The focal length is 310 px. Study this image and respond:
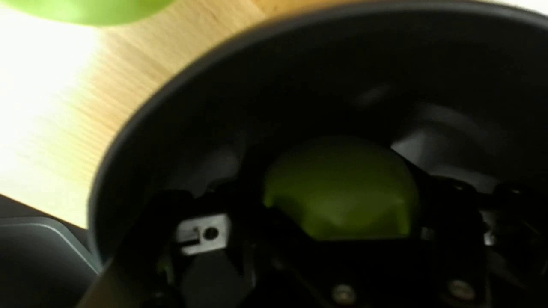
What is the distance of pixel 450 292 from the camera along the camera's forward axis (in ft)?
0.23

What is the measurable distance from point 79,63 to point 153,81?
29mm

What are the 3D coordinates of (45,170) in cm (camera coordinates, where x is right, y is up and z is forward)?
(-11.8, -0.7, 16.1)

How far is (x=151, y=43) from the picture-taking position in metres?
0.12

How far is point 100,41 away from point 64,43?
0.01m

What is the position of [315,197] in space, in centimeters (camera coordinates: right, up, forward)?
(1.5, -1.6, 11.6)

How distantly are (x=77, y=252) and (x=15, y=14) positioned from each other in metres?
1.01

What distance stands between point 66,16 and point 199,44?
0.06 m

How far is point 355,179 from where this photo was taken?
0.381 ft

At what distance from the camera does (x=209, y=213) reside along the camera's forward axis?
11.3cm

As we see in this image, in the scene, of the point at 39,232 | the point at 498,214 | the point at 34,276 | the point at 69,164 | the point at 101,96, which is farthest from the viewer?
the point at 34,276

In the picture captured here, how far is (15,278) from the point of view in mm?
1019

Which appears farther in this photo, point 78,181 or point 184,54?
point 78,181

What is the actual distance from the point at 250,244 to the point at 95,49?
0.321ft

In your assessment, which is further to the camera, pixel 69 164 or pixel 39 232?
pixel 39 232

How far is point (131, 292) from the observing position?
74mm

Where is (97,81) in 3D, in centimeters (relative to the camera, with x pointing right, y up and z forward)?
(-7.4, 3.1, 13.2)

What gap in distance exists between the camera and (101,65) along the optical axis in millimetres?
128

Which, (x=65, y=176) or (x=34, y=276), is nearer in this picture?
(x=65, y=176)

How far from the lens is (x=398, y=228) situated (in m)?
0.11

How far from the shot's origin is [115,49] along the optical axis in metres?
0.12

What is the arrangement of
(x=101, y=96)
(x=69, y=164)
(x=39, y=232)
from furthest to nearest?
(x=39, y=232) > (x=69, y=164) > (x=101, y=96)

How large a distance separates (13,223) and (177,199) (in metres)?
1.02
